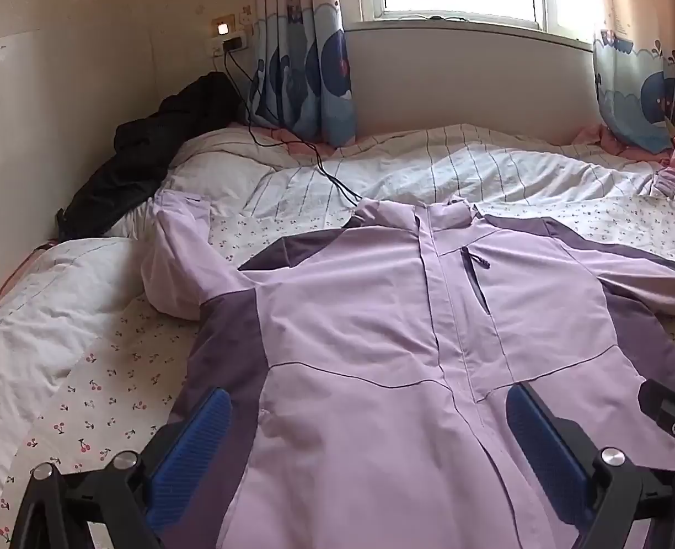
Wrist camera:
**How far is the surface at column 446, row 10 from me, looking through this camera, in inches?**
35.8 inches

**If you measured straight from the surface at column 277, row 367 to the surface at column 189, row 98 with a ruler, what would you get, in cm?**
92.2 centimetres

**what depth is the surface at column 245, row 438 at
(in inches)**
10.1 inches

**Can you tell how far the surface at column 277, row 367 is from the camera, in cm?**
30.3 centimetres

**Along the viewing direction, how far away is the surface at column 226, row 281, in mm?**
379 millimetres

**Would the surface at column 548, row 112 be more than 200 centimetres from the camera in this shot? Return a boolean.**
false

